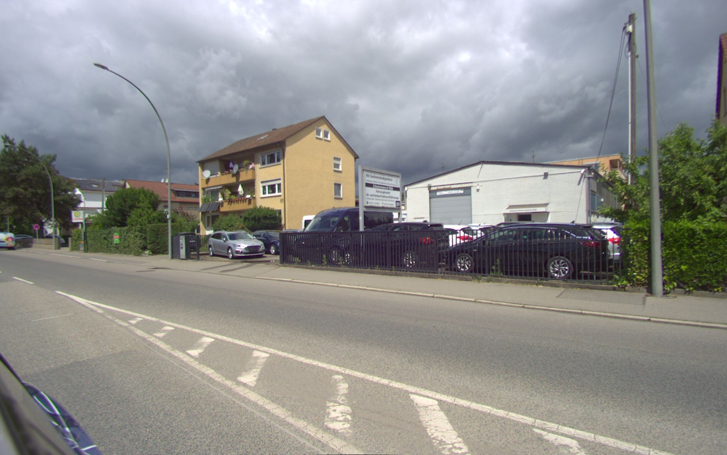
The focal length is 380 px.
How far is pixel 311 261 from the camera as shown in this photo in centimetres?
1478

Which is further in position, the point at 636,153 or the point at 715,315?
the point at 636,153

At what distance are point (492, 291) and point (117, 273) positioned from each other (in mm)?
14607

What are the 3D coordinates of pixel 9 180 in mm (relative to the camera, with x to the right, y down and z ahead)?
(-41542, -5277, 45066)

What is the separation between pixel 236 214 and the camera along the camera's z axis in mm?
40731

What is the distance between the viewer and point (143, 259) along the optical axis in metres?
23.0

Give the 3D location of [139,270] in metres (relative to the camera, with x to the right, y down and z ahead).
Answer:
(-9.62, 1.91, 16.63)

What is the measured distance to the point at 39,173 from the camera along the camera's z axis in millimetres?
43089

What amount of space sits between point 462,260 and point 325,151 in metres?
28.1

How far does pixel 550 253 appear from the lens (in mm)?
9272

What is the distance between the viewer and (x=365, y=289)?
1001 centimetres

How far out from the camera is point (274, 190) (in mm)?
37697

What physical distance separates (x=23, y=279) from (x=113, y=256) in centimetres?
1477

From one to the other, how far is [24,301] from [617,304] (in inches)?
501

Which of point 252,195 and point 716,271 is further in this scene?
point 252,195

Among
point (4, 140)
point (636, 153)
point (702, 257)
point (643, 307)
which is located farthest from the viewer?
point (4, 140)

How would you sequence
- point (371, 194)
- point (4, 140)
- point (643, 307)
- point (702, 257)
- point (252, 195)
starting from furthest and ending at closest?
point (4, 140), point (252, 195), point (371, 194), point (702, 257), point (643, 307)

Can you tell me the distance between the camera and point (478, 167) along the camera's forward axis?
31.5 metres

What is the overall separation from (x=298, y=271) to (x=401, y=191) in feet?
17.5

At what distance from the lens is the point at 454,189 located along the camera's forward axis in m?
33.0

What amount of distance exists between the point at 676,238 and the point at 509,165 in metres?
23.4

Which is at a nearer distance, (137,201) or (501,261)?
(501,261)

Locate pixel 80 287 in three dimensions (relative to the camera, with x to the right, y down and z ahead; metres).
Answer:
(-7.98, 1.71, 10.88)
